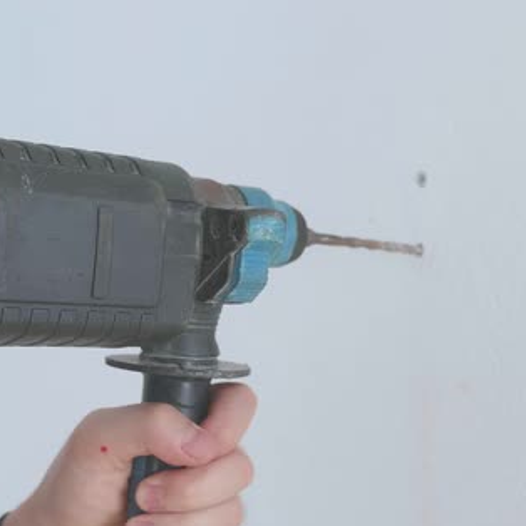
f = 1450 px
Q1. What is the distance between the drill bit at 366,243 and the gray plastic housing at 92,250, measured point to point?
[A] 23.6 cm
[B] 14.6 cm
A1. A

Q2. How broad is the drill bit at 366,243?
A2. 0.5 cm

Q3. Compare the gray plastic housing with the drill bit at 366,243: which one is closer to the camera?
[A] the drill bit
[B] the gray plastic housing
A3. B

